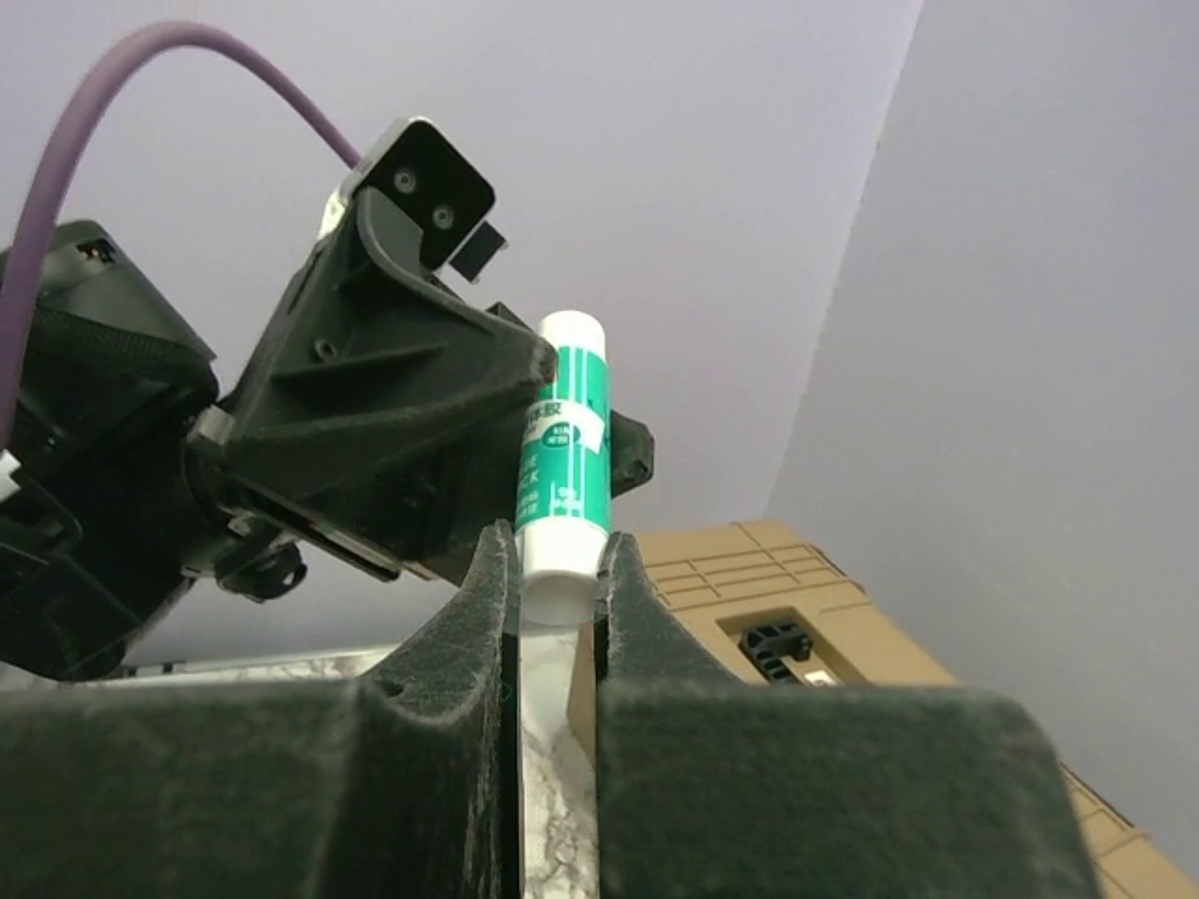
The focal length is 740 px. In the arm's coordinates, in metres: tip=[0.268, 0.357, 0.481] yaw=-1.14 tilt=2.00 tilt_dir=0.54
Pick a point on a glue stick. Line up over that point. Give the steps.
Glue stick: at (564, 491)
Where the gripper would land: (576, 551)
Gap right in the image ≈ -0.005 m
Gap up in the image ≈ -0.003 m
Image right, in the arm's axes = (cos(yaw), sin(yaw)) = (cos(-1.14), sin(-1.14)) = (0.418, -0.909)
Image up, in the arm's axes = (-sin(yaw), cos(yaw)) = (0.909, 0.418)
Move = gap right × image right + gap up × image up = -0.005 × (0.418, -0.909) + (-0.003) × (0.909, 0.418) = (-0.005, 0.003) m
New position = tip + move = (0.268, 0.357) + (-0.005, 0.003) = (0.263, 0.360) m
Length of the move = √((-0.005)² + 0.003²) = 0.006 m
Already lined up (within 0.02 m)? 0.006 < 0.02, so yes
